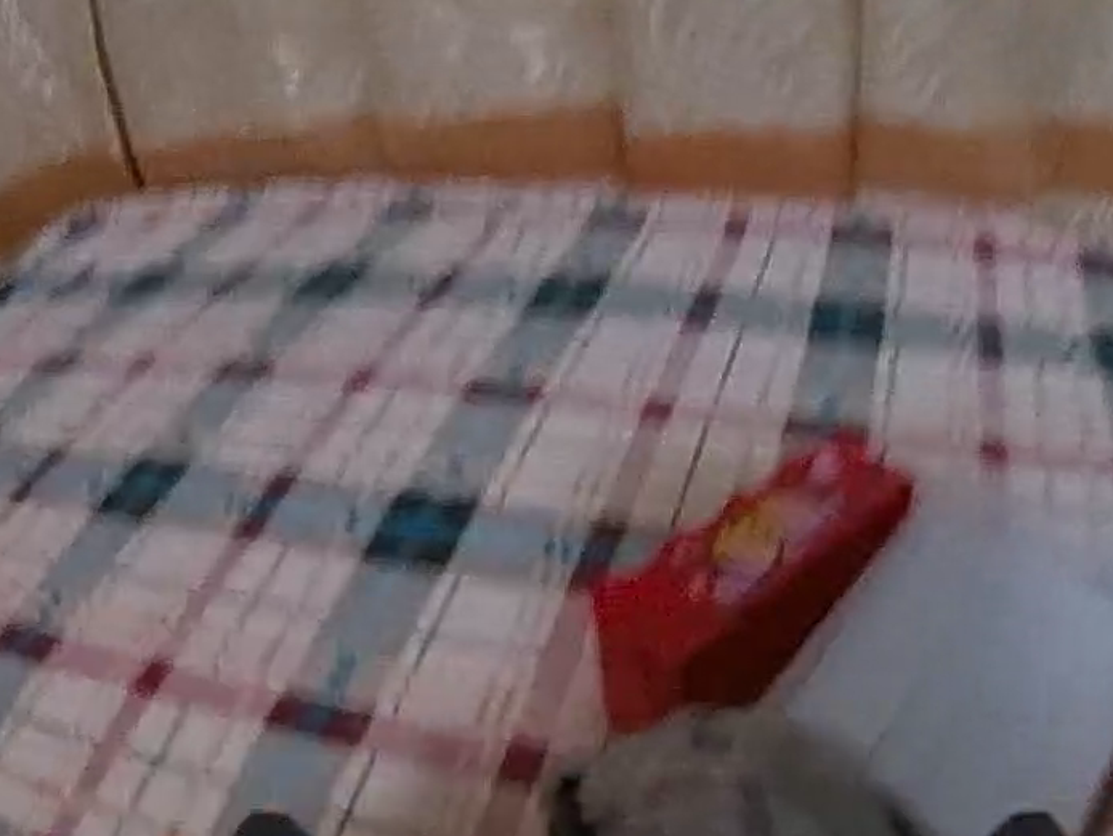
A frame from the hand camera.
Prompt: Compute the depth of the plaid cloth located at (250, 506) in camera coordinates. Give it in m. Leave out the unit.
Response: 0.224

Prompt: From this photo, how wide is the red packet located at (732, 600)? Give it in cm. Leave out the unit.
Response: 2.6

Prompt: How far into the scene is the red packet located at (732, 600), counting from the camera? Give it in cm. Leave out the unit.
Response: 15.3

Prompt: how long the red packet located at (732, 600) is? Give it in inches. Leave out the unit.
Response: 2.6

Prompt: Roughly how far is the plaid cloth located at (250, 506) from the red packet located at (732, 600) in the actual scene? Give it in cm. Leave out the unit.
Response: 13.1

